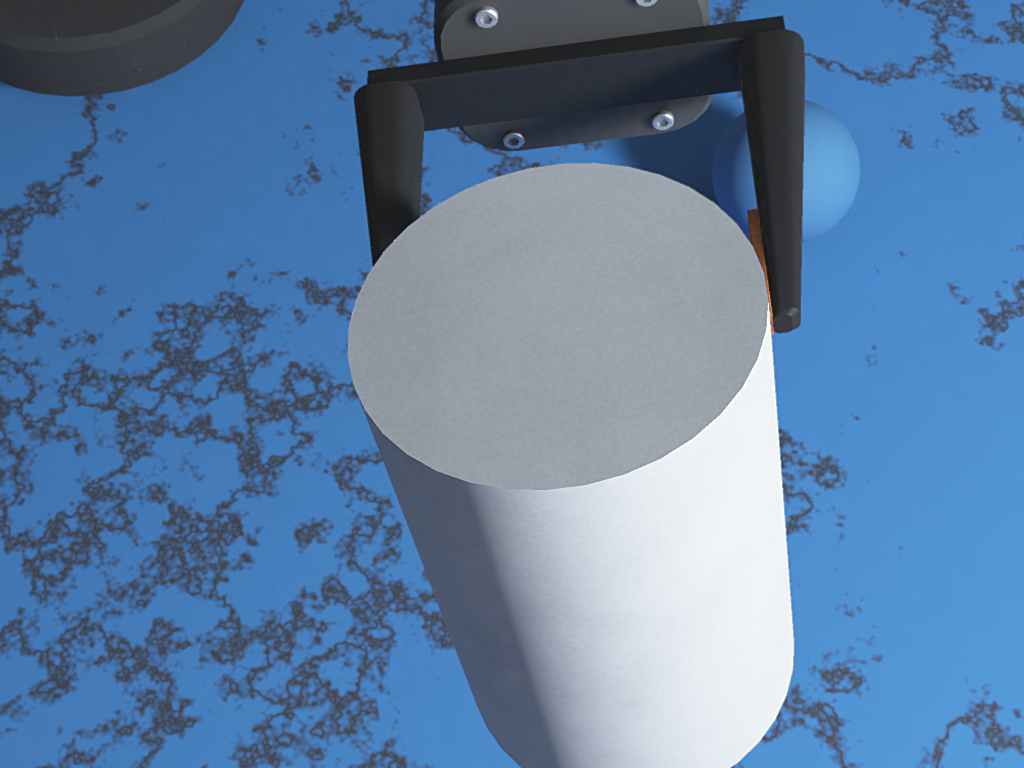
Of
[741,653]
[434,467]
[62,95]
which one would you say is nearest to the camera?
[434,467]

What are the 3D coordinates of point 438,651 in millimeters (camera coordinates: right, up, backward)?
(-25, -92, -594)

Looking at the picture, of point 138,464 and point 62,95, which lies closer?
point 138,464

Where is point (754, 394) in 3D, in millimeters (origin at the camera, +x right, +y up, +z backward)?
(36, -2, -257)

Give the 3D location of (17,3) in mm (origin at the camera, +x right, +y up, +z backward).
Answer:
(-202, 155, -702)

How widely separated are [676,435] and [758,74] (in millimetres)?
132

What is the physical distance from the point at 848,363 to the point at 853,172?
0.072 meters

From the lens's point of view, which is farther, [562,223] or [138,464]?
[138,464]

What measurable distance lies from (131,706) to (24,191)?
9.02 inches

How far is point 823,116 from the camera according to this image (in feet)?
2.132

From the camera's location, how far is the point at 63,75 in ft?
2.316

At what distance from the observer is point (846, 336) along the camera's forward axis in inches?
26.08

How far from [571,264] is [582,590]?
0.051m

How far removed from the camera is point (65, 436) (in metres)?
0.637

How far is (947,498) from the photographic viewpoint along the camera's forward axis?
0.626m

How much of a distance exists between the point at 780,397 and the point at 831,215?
72 mm

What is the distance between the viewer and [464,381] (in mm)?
259

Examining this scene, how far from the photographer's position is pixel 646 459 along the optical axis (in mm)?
245

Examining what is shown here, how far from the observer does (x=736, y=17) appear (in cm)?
74.8

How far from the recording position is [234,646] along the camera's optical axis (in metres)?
0.594

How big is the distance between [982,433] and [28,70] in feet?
1.334

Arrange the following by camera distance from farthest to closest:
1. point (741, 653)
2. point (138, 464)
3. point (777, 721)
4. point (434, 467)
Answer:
point (138, 464)
point (777, 721)
point (741, 653)
point (434, 467)
